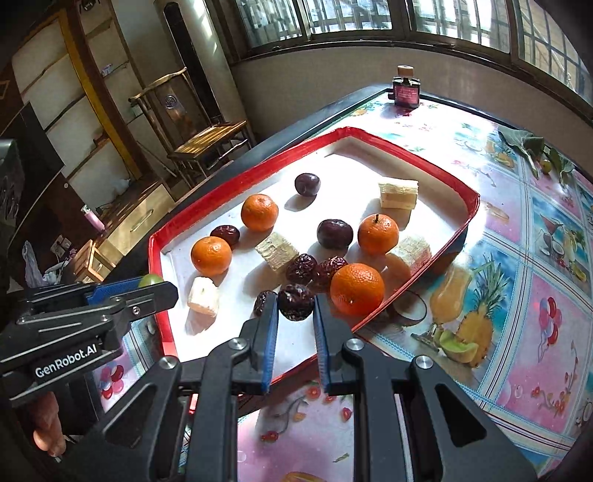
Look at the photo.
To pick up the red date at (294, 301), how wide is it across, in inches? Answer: 0.7
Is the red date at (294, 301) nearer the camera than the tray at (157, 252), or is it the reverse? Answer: red date
